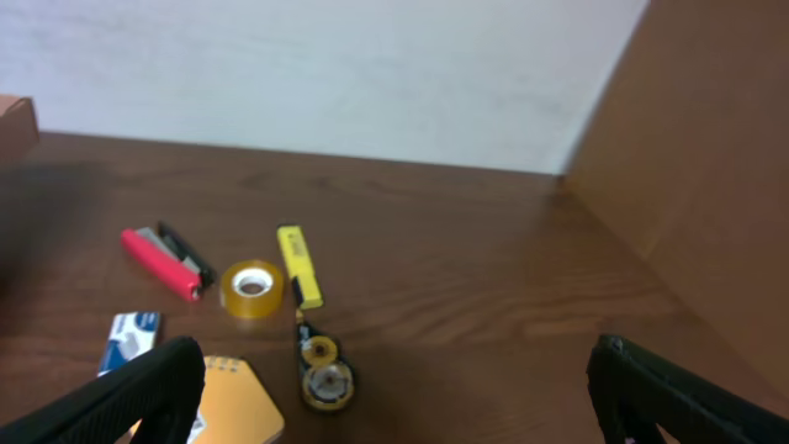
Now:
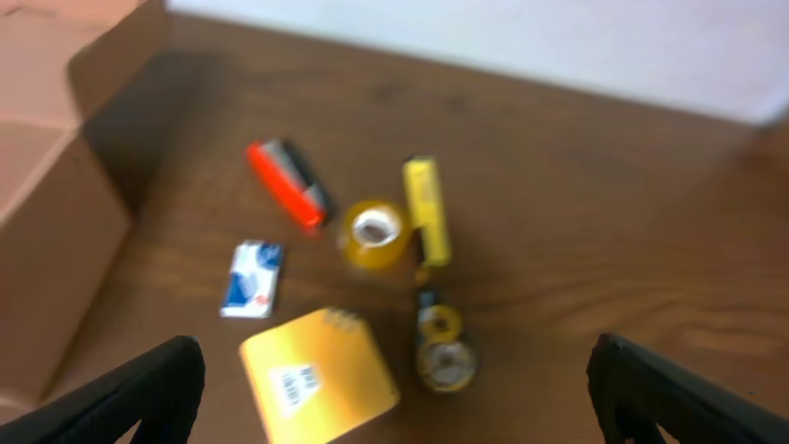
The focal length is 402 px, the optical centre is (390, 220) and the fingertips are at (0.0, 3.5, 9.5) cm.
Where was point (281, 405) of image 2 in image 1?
out of view
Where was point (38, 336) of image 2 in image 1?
out of view
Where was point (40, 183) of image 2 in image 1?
out of view
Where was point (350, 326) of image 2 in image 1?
[233, 367]
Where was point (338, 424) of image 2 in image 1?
out of view
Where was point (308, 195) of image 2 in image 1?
[184, 265]
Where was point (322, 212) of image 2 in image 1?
[199, 276]
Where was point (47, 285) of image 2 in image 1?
out of view
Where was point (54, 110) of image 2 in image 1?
out of view
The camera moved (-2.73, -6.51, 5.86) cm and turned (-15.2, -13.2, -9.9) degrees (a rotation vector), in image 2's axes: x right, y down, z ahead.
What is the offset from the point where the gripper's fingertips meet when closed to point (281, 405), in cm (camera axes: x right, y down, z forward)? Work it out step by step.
Match in image 1: out of view, so can't triangulate
Estimated depth ≈ 24.7 cm
Right of the camera ≈ -6.8 cm
Down from the camera ≈ 11.5 cm
From the fingertips = (right, down, depth) − fingertips = (-6.8, 11.5, 24.7) − (0.0, 3.5, 9.5) = (-6.8, 8.0, 15.2) cm
Would closing now pinch that exact spot? no
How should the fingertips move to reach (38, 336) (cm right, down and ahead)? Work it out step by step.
Match in image 1: out of view, so can't triangulate
Estimated depth ≈ 22.7 cm
Right of the camera ≈ -20.2 cm
Down from the camera ≈ 6.6 cm
From the fingertips = (right, down, depth) − fingertips = (-20.2, 6.6, 22.7) − (0.0, 3.5, 9.5) = (-20.2, 3.1, 13.2) cm
Would closing now pinch that exact spot? no
